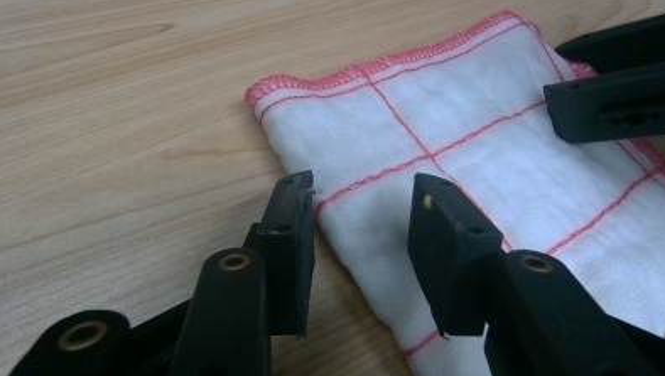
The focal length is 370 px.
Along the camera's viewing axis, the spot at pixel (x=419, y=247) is 0.086 m out.
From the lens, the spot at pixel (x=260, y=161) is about 0.120 m away.
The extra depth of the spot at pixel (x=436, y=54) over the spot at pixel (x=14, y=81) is 0.037 m.
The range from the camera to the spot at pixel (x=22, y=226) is 0.096 m.
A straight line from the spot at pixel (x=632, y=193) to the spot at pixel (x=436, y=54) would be 0.091 m long.
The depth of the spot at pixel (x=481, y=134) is 0.124 m.
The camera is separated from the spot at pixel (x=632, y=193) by 0.136 m.
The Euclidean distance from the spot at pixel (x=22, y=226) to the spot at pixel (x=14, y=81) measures 0.054 m.
